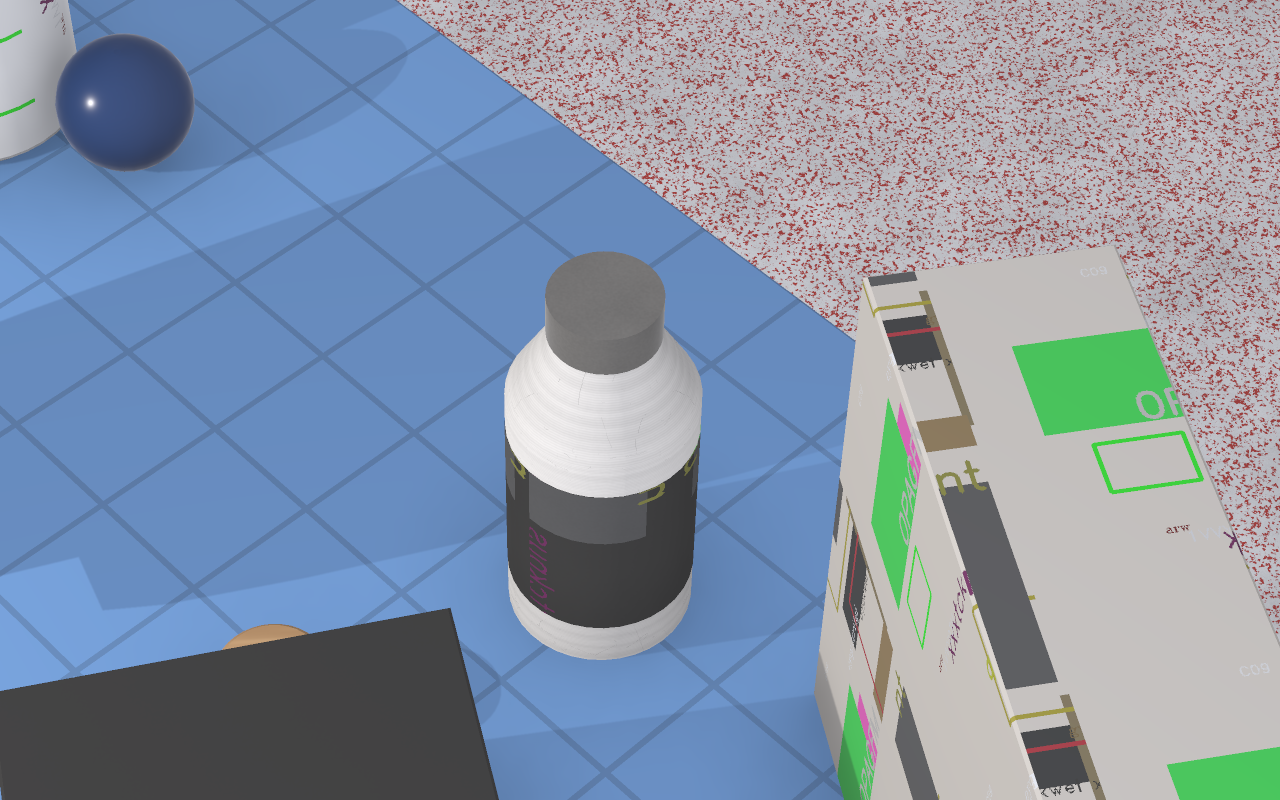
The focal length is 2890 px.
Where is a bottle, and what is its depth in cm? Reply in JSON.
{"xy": [602, 464], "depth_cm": 73.0}
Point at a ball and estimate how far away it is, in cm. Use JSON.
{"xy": [125, 102], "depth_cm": 88.0}
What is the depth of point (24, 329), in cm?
86.8
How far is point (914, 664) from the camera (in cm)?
66.1
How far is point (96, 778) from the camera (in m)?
0.692
